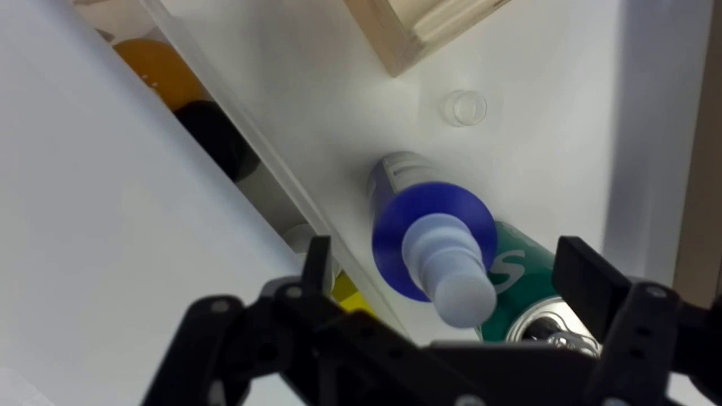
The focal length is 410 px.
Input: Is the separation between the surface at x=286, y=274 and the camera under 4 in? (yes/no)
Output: no
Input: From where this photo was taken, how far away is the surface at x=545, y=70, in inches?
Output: about 11.1 in
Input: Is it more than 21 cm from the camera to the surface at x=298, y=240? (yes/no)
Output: yes
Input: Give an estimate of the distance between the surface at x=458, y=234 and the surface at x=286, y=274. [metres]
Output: about 0.077 m
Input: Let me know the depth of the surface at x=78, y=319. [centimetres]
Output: about 18.7 cm
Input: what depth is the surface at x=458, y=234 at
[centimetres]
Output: about 13.9 cm
